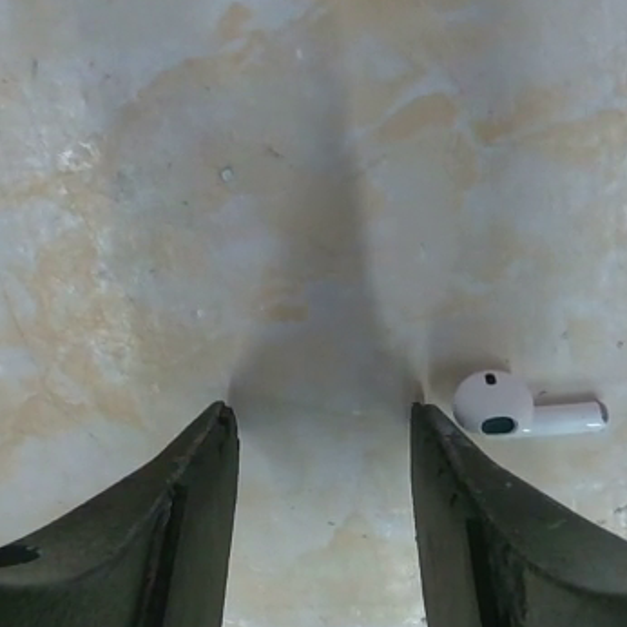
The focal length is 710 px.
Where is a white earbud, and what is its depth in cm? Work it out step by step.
Position in the image: (490, 403)
Opposite edges: (453, 400), (604, 409)
Apparent span = sqrt((604 - 453)^2 + (409 - 400)^2) = 151 px
True span ≈ 3.2 cm
Distance = focal length * true span / apparent span = 710 * 3.2 / 151 = 15.0 cm
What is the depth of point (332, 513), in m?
0.164
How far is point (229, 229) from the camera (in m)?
0.136
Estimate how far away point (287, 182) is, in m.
0.131
